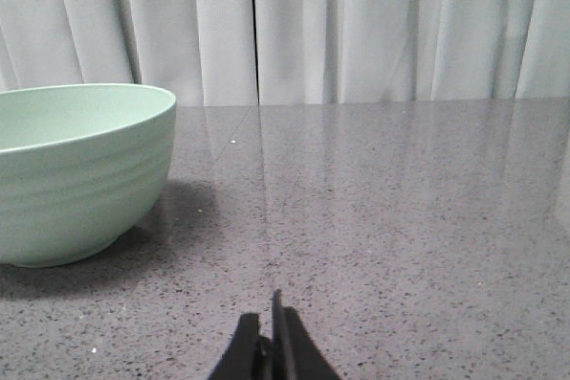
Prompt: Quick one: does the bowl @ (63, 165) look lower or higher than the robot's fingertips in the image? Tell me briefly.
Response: The bowl @ (63, 165) is higher in the image.

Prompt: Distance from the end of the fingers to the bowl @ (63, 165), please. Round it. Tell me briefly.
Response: Something like 18 cm.

